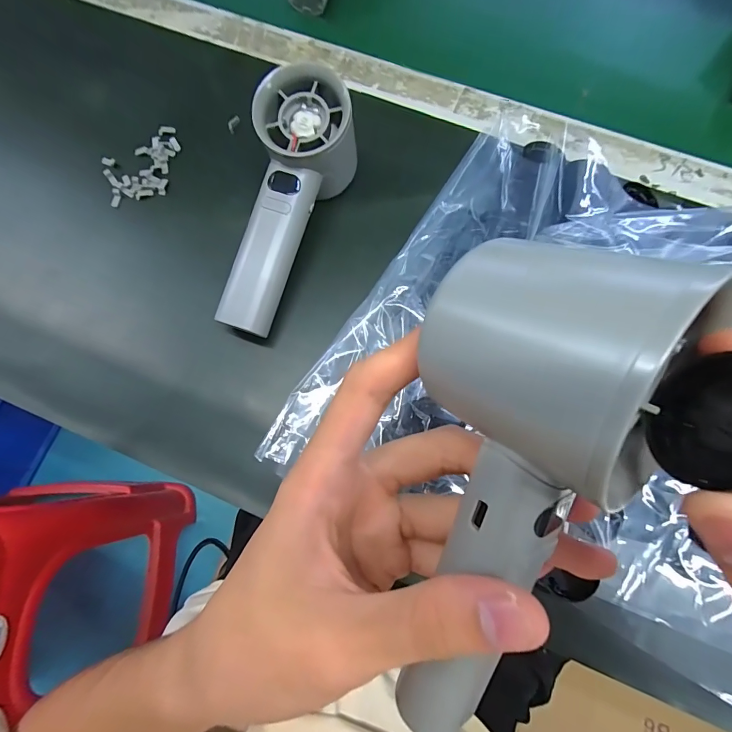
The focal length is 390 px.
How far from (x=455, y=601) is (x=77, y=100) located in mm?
418

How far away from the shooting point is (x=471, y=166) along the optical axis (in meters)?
0.259

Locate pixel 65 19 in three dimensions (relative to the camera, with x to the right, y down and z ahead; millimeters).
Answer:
(-249, -287, 321)

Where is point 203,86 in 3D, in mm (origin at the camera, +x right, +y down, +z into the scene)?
(-127, -218, 303)

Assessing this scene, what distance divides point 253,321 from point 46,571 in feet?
1.859

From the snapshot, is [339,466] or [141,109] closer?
[339,466]

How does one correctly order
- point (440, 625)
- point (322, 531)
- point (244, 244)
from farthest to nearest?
point (244, 244), point (322, 531), point (440, 625)

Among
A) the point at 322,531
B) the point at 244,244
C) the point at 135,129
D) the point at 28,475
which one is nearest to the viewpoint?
the point at 322,531

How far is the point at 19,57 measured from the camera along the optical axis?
12.30 inches

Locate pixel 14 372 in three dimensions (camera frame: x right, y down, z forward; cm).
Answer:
(-23.0, 0.4, 25.4)

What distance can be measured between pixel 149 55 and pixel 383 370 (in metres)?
0.359

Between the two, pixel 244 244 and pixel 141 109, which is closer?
pixel 244 244

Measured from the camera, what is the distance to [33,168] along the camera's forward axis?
286 millimetres

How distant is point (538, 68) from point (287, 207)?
1.995ft

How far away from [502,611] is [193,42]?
425 mm

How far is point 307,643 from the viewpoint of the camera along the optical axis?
11.0 centimetres

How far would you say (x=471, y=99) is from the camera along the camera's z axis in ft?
0.983

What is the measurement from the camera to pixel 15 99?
312 millimetres

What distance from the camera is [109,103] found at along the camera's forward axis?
0.978 ft

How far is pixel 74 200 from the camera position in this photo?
27.5 cm

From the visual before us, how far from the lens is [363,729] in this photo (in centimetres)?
28.0

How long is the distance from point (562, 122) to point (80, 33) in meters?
0.396
